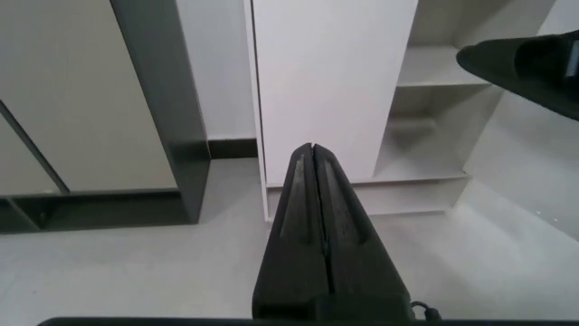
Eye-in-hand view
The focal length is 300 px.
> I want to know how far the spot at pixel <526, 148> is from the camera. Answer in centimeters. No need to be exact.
55 centimeters or so.
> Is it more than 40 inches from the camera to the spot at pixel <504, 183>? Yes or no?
no
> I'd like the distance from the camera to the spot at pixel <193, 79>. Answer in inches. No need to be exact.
It's about 31 inches away.
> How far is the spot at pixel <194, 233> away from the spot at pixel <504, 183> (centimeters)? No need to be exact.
It comes to 71 centimeters.
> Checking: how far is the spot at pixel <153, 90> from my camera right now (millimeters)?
526 millimeters from the camera.
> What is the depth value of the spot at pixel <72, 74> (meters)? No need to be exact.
Approximately 0.48 meters.
